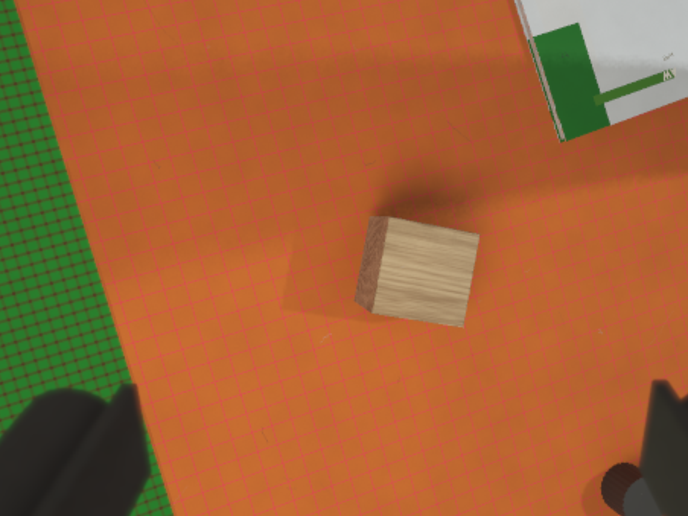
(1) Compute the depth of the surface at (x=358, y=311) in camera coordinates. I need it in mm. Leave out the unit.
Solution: 415
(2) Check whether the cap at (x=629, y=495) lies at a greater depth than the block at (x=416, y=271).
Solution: yes
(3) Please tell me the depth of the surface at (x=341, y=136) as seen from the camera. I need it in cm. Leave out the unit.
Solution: 40.6
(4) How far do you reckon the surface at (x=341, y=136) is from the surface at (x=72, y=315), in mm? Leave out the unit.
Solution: 1042
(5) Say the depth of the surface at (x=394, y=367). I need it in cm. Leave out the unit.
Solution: 42.1
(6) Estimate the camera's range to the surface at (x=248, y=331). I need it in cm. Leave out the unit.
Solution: 40.4
